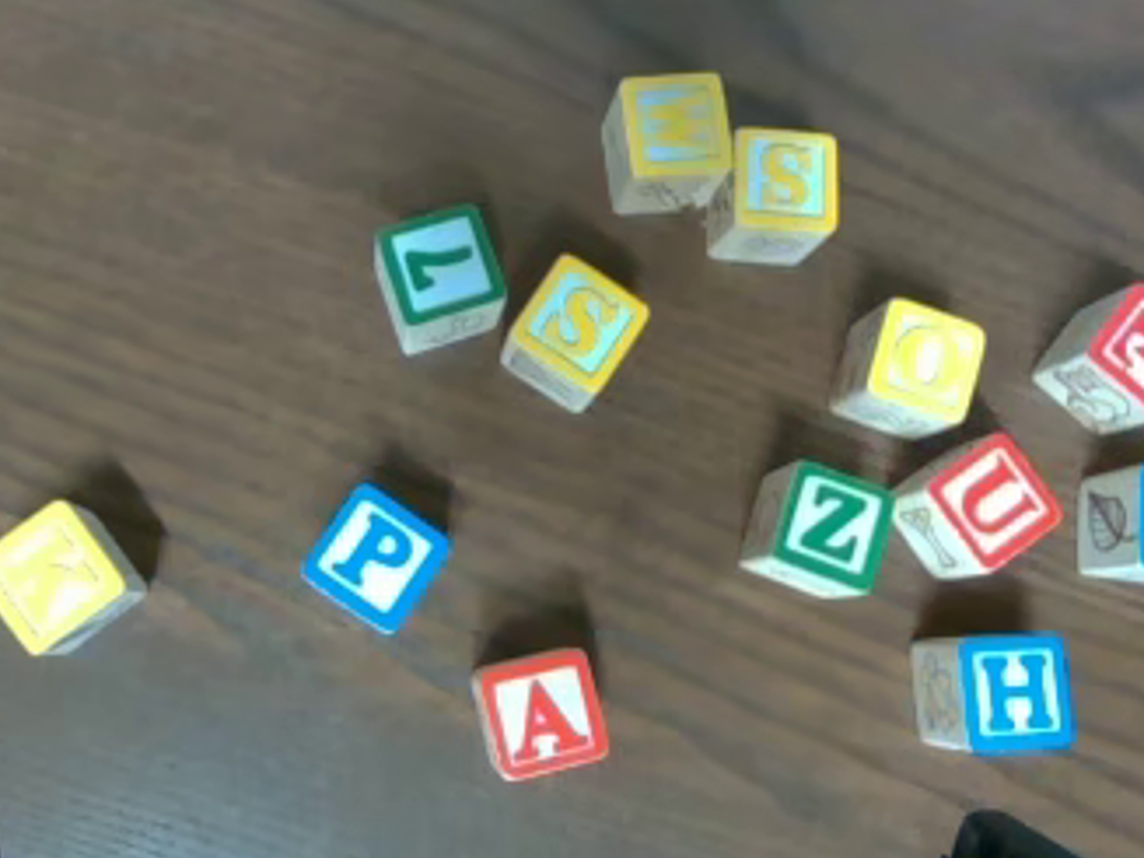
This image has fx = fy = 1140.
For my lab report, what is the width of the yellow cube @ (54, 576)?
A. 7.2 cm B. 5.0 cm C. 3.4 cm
C.

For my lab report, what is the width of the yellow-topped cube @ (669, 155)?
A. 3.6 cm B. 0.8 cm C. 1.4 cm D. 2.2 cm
A.

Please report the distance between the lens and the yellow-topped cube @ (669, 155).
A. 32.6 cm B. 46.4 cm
A.

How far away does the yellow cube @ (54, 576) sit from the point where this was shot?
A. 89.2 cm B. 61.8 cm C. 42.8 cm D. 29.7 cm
D.

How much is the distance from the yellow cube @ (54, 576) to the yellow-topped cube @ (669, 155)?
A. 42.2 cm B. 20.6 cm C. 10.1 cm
B.

